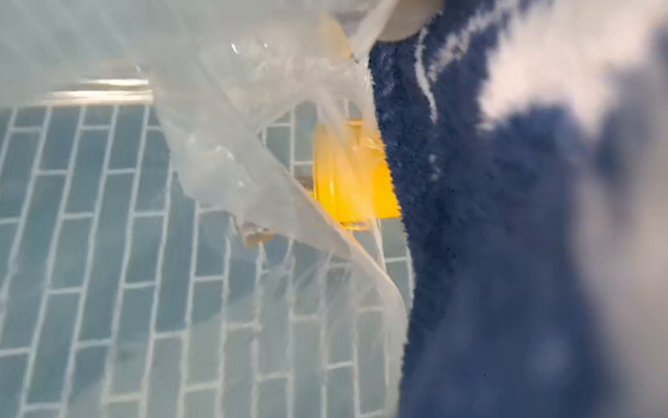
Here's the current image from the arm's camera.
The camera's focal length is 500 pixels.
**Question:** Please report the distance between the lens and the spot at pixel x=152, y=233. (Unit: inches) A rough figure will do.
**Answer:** Approximately 31 inches.

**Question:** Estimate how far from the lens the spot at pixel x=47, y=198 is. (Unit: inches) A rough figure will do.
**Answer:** Roughly 31 inches.

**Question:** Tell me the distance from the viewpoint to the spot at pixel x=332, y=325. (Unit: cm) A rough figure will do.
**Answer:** It's about 73 centimeters away.

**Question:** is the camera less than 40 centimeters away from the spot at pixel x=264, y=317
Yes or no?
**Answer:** No

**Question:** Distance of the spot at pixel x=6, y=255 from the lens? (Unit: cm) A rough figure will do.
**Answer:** 78 centimeters, roughly.

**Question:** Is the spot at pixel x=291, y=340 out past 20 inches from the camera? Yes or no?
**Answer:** Yes

